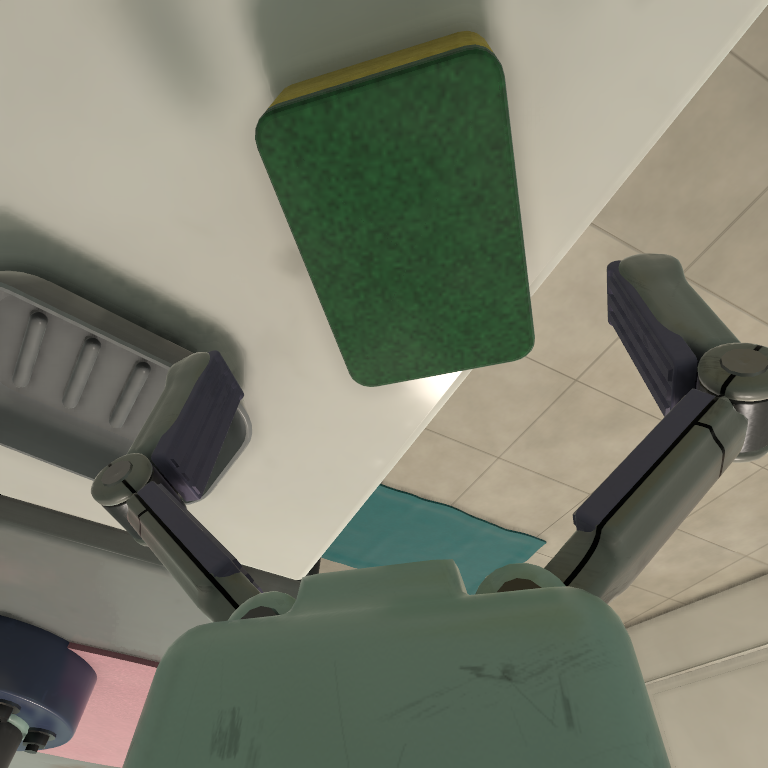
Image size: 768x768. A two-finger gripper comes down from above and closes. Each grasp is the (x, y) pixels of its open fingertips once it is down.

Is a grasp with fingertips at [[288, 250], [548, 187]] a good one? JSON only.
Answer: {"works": true}

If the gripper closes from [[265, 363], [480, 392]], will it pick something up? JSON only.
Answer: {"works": false, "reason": "misses"}

